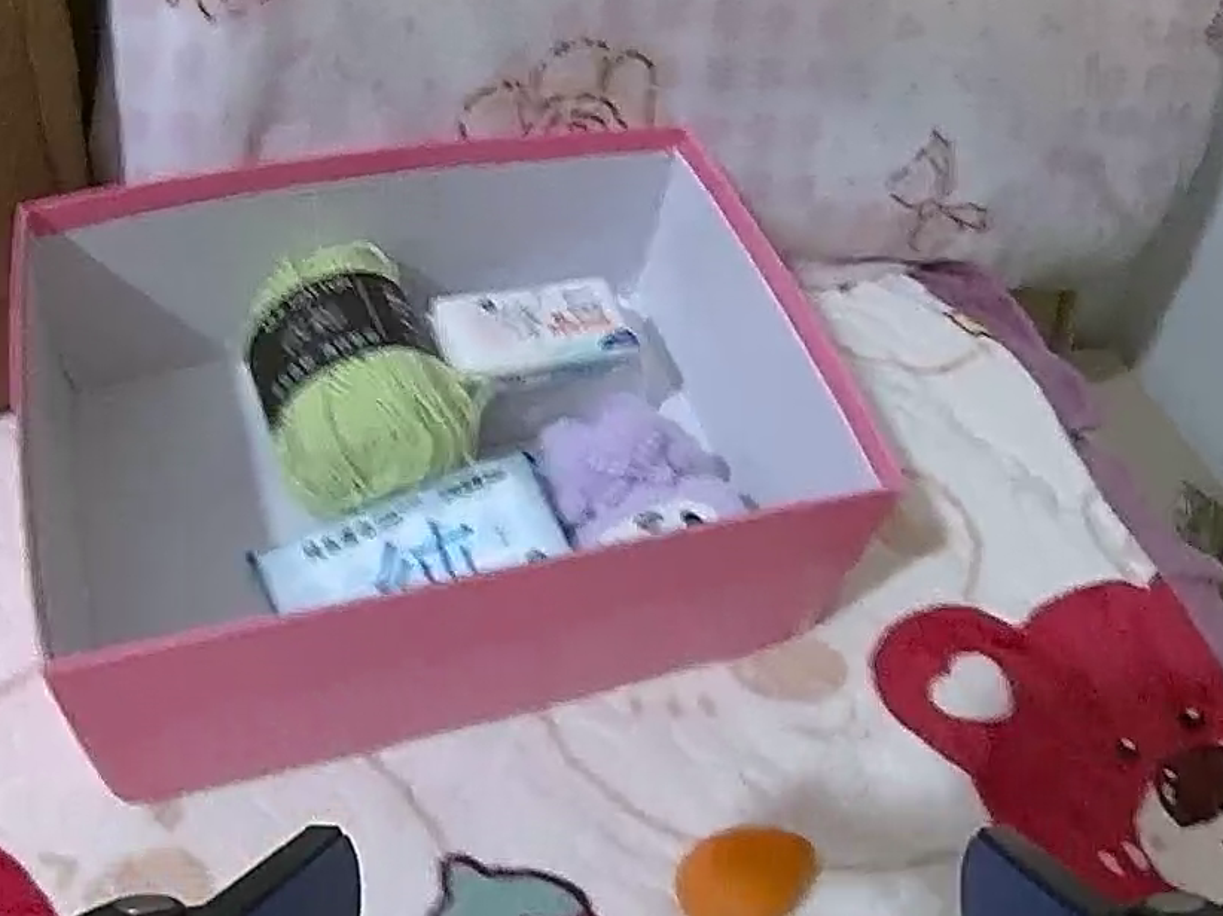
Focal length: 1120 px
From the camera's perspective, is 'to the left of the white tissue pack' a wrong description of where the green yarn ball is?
no
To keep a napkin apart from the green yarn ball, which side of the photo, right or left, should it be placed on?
right
